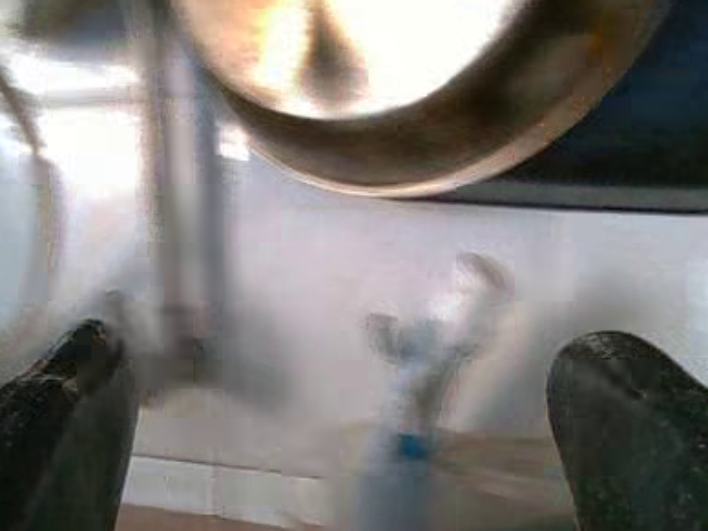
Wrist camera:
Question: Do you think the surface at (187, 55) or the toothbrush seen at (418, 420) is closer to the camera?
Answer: toothbrush seen at (418, 420)

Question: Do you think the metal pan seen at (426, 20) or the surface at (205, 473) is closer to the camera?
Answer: metal pan seen at (426, 20)

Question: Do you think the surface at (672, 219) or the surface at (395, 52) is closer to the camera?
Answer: surface at (395, 52)

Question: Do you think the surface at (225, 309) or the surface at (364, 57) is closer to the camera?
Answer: surface at (364, 57)

